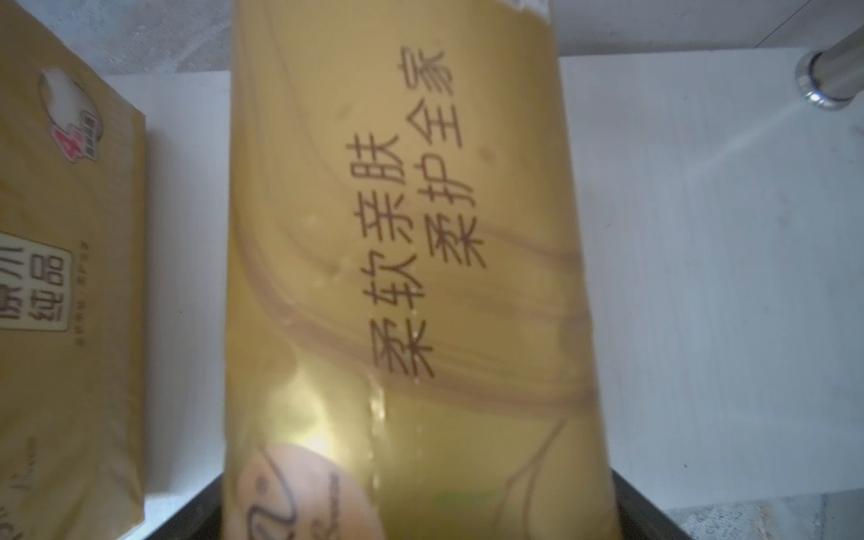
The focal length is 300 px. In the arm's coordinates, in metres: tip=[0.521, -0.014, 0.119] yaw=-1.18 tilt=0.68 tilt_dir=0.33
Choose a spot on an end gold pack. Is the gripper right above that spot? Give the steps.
End gold pack: at (418, 152)
Spot straight below the gripper: (417, 431)
Error right in the image ≈ -0.004 m
Error up in the image ≈ 0.064 m
Image right, in the arm's axes = (cos(yaw), sin(yaw)) = (cos(-1.18), sin(-1.18)) = (0.381, -0.925)
Image up, in the arm's axes = (-sin(yaw), cos(yaw)) = (0.925, 0.381)
Move = error right × image right + error up × image up = -0.004 × (0.381, -0.925) + 0.064 × (0.925, 0.381) = (0.058, 0.028) m
Target = tip + move = (0.521, -0.014) + (0.058, 0.028) = (0.579, 0.014) m
Length of the move = √(0.058² + 0.028²) = 0.064 m
Lined up (within 0.02 m)? 0.064 ≥ 0.02, so no
